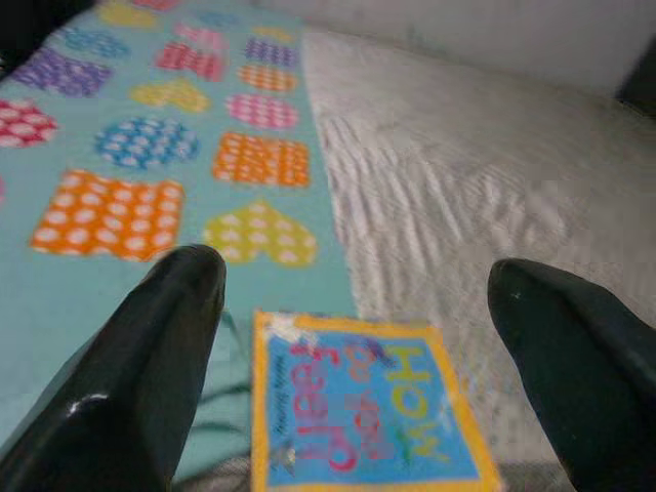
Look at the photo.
delta depth point (x=595, y=151) vs the book at (x=359, y=411) (centimetres)? Answer in JSON.

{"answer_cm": 73.5}

Any idea how far point (x=332, y=127) is from point (x=139, y=352) (centimetres)? Answer in JSON.

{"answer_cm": 74.9}

Between the book at (x=359, y=411) and point (x=248, y=252), how far is it (centimetres)? Answer in JSON.

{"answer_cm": 21.0}

Say the depth of point (x=291, y=396). I need it in centimetres. Answer in JSON.

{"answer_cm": 32.7}

What's the depth of point (x=332, y=127) in this frame (centimetres)? Answer in JSON.

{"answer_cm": 77.2}

For the log: distance between point (x=542, y=173) and point (x=291, y=396) (centimetres)? Answer in JSON.

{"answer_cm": 74.8}

